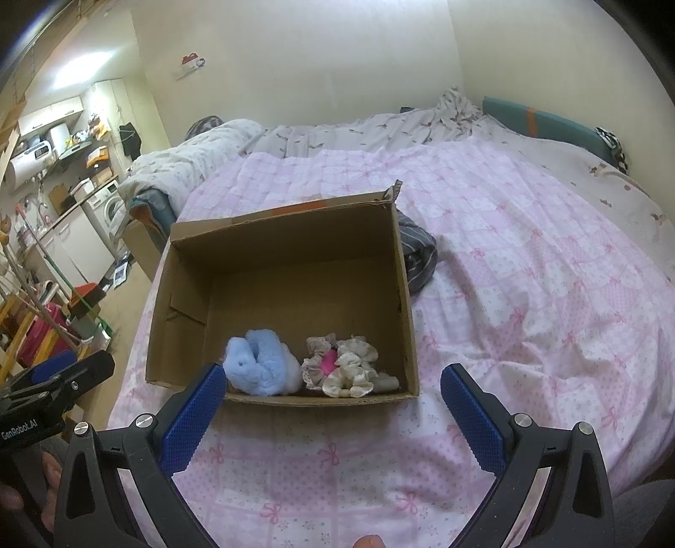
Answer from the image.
What depth does the camera see the open cardboard box at (287,235) at? No need to be exact.
Answer:
287 millimetres
What depth does the camera see the spot at (321,131) at? No need to be exact.
Answer:
1020 millimetres
What depth does the camera see the dark striped cloth at (415,257) at? No need to be exact.
Answer:
336 millimetres
What depth does the camera see the fluffy light-blue soft toy at (261,370) at? No need to be exact.
Answer:
237 millimetres
What depth does the camera see the spot at (487,299) at? No need to be exact.
Answer:
295 millimetres
What depth does the camera see the spot at (408,326) at? No need to be exact.
Answer:
197 millimetres
For this image, determine the depth of the spot at (375,281). No need to be exact.
Answer:
316 millimetres
Which is nearer in depth, the spot at (528,282) or the spot at (406,94)?
Answer:
The spot at (528,282)
